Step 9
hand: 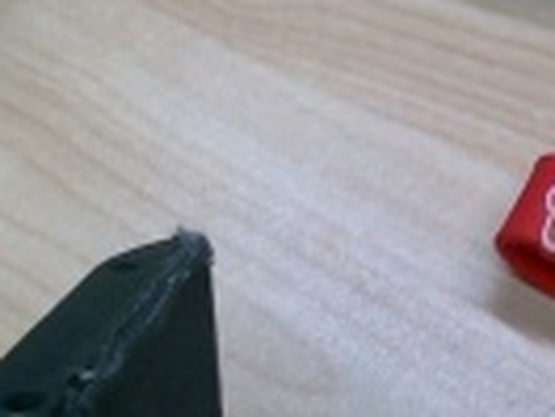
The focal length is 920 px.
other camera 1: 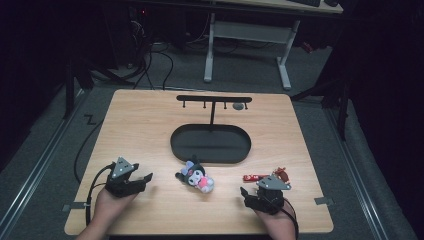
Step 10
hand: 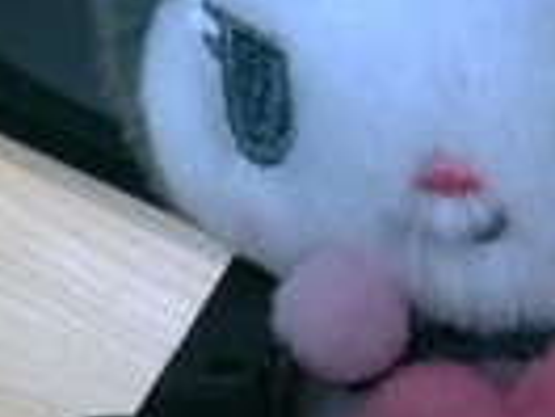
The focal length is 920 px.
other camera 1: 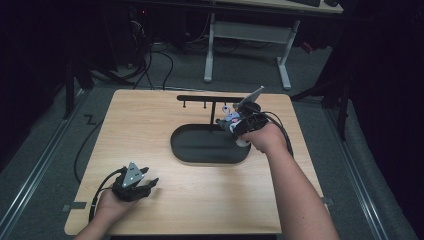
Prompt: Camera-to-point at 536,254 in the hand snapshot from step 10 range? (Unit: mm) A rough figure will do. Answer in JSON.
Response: {"estimate_mm": 70}

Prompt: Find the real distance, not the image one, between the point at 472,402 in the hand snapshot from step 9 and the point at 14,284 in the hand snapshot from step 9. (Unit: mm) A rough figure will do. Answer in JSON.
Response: {"estimate_mm": 71}

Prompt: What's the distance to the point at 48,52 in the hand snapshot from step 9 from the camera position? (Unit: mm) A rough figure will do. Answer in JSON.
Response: {"estimate_mm": 175}

